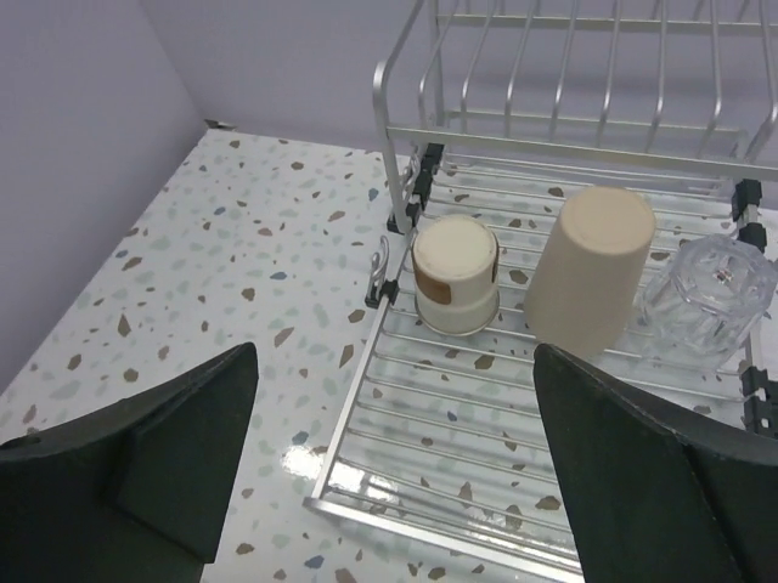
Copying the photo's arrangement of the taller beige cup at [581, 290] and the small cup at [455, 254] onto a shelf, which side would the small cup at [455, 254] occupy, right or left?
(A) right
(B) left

(B)

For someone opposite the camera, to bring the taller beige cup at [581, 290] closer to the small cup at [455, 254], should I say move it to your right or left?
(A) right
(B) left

(A)

